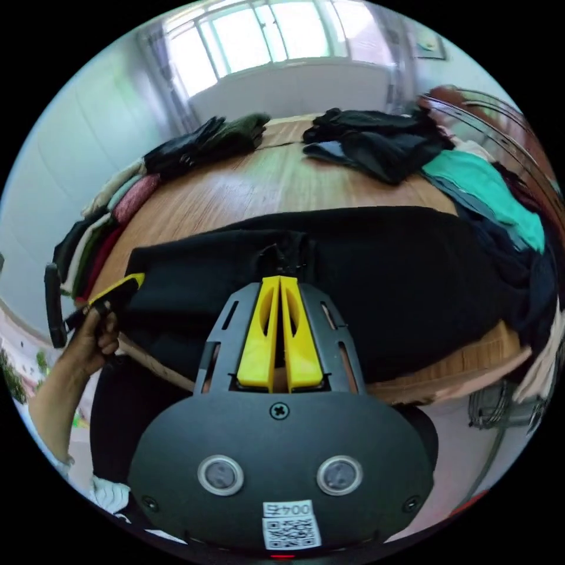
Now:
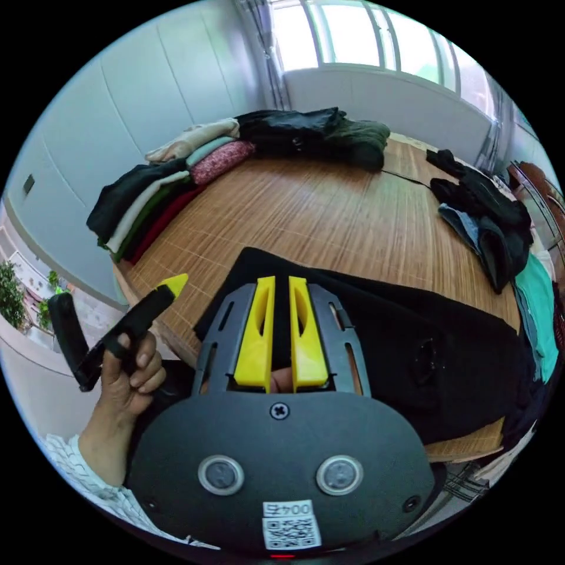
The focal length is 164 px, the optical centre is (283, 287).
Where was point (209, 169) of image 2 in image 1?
[126, 206]
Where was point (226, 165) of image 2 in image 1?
[140, 199]
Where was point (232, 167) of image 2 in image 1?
[146, 198]
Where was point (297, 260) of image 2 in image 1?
[171, 239]
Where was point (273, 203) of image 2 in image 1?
[165, 212]
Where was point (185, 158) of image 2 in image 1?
[105, 204]
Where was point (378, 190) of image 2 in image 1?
[245, 165]
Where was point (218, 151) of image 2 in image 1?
[130, 190]
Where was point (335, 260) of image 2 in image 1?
[195, 226]
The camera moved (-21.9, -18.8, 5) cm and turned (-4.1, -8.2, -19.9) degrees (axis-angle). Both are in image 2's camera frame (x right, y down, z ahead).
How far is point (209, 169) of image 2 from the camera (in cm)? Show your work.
Same point in image 1: (126, 206)
Lens distortion: too large to triangulate
Estimated depth ≈ 58.9 cm
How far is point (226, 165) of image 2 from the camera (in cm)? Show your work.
Same point in image 1: (140, 199)
Lens distortion: too large to triangulate
Estimated depth ≈ 64.2 cm
